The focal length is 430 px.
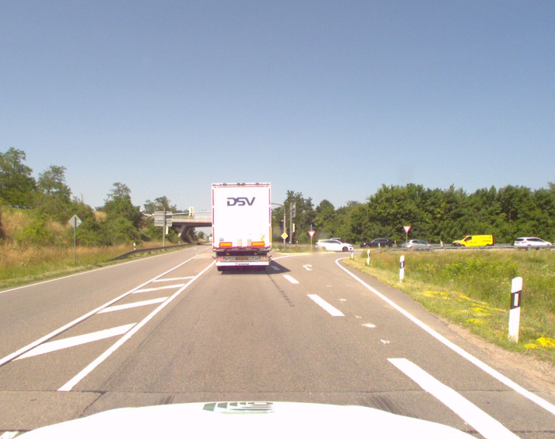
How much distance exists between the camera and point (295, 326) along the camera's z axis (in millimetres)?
7553

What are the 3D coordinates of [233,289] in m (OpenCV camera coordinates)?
(-1.39, 2.12, 13.01)

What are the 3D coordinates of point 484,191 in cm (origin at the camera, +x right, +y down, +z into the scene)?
(3370, -434, 7567)

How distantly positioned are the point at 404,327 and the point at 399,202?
6534cm

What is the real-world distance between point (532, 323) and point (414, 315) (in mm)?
1924

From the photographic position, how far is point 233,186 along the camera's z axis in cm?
1858

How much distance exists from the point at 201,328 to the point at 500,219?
240 feet

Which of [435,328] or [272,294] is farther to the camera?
[272,294]

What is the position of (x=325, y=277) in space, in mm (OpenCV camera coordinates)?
(1857, 2303, 17508)

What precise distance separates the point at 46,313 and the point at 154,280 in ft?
23.0

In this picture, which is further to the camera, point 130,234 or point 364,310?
point 130,234

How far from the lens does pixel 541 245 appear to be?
55.9 metres

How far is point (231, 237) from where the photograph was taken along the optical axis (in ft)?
61.7

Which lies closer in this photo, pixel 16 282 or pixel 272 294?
pixel 272 294

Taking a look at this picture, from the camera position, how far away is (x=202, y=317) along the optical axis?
8305 mm

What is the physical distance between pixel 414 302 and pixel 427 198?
68.2 m

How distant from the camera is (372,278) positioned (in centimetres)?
1744

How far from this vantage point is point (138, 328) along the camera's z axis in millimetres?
7154

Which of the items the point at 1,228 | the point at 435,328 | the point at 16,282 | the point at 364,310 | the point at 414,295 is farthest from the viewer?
the point at 1,228

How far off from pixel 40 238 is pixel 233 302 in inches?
873

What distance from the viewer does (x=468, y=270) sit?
18946 mm

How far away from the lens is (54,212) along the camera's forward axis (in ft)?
148

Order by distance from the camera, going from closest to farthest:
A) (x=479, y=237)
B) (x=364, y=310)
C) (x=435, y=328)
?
(x=435, y=328)
(x=364, y=310)
(x=479, y=237)
